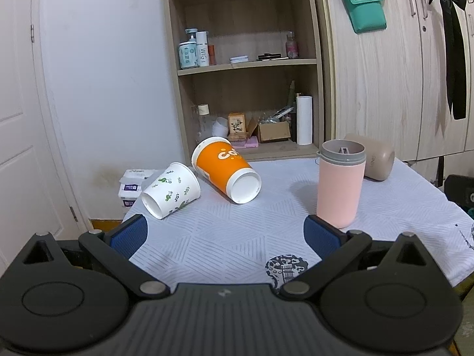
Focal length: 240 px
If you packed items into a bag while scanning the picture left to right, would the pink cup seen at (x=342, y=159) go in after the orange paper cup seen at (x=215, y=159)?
yes
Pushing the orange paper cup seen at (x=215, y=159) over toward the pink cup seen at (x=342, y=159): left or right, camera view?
right
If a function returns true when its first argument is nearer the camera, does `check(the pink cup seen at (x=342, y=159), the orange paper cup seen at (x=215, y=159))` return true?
yes
